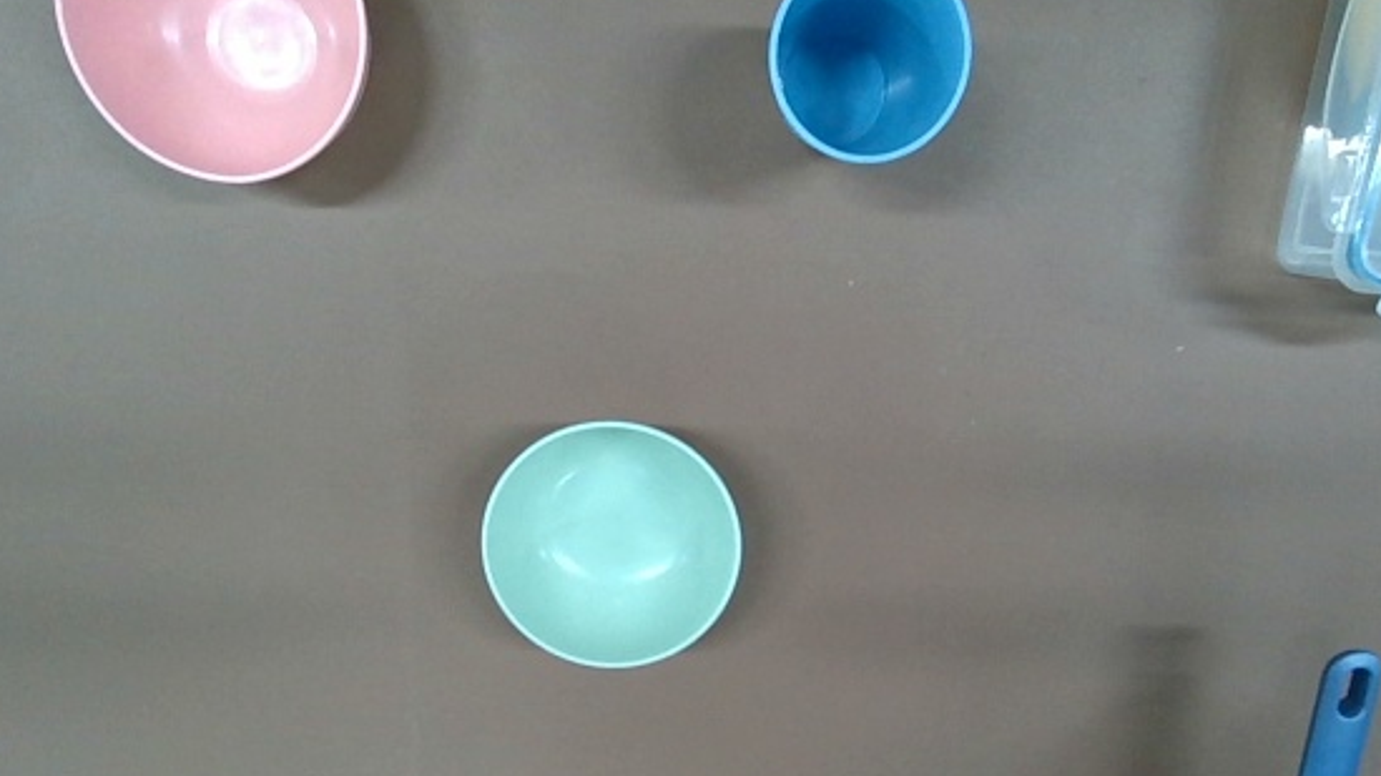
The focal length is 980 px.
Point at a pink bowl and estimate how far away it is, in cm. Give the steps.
Position in the image: (217, 41)
Endpoints: (69, 52), (367, 52)
Size in pixels = 367 - 69 = 298 px
Actual size: about 13.3 cm
Depth = focal length * actual size / size in pixels = 980 * 13.3 / 298 = 43.7 cm
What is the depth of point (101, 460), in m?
0.539
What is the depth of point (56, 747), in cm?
59.0
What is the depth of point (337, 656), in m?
0.579
